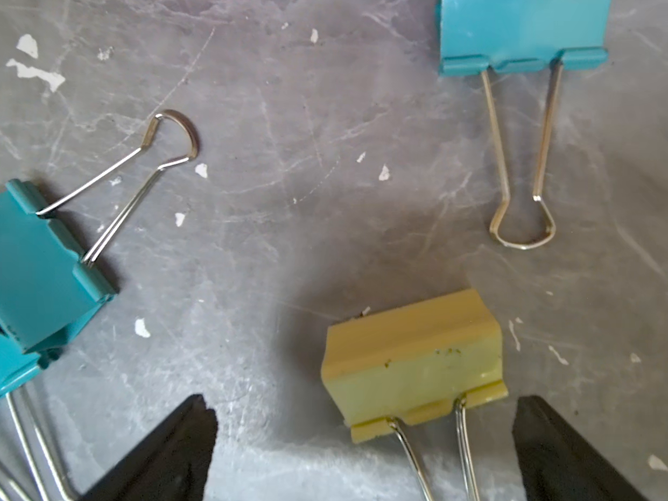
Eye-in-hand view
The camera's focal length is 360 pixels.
fingertip advance needed to reach the pale yellow binder clip	1.0 centimetres.
finger alignment to the pale yellow binder clip	Right by 1.5 centimetres, up by 0.6 centimetres.
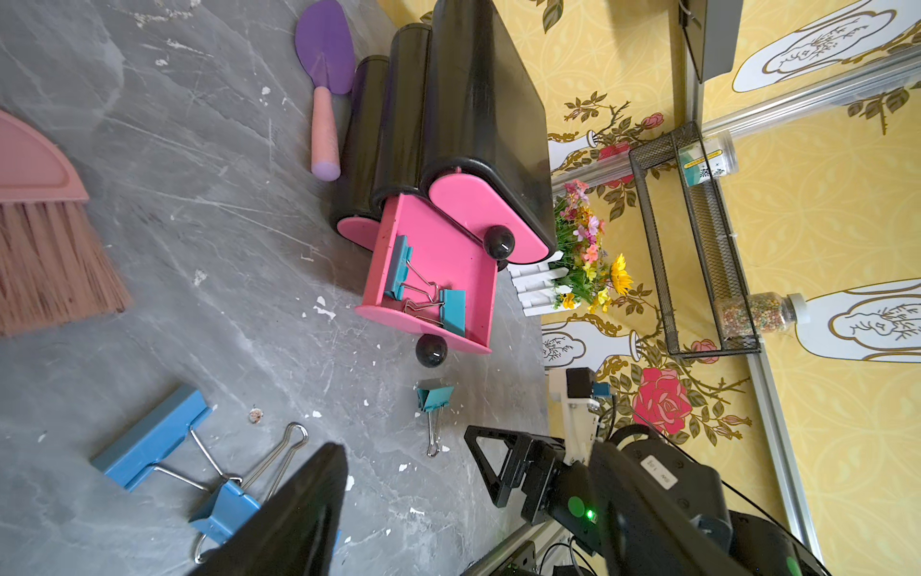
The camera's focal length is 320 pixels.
fingertip advance needed to reach the purple trowel	35.7 centimetres.
finger alignment to the purple trowel	Left by 15.1 centimetres, up by 14.0 centimetres.
